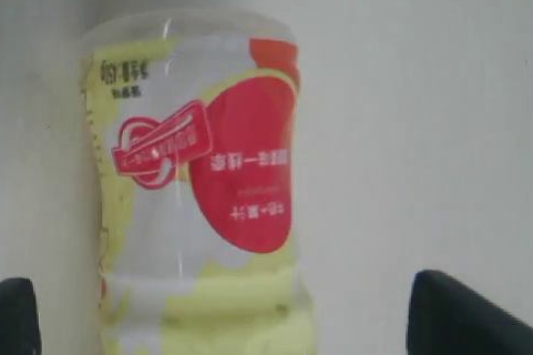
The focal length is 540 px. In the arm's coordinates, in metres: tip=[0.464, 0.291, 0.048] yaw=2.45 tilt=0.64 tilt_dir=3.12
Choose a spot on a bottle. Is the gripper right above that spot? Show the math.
Bottle: at (202, 251)
Going straight down, the gripper lands at: (188, 301)
Offset right in the picture ≈ 0.004 m
Offset up in the picture ≈ 0.012 m
Picture right, in the arm's axes = (cos(yaw), sin(yaw)) = (cos(2.45), sin(2.45)) = (-0.770, 0.638)
Picture up, in the arm's axes = (-sin(yaw), cos(yaw)) = (-0.638, -0.770)
Move = offset right × picture right + offset up × picture up = 0.004 × (-0.770, 0.638) + 0.012 × (-0.638, -0.770) = (-0.011, -0.007) m
Target = tip + move = (0.464, 0.291) + (-0.011, -0.007) = (0.453, 0.284) m
Distance to move = √((-0.011)² + (-0.007)²) = 0.013 m
Lined up (within 0.02 m)? 0.013 < 0.02, so yes
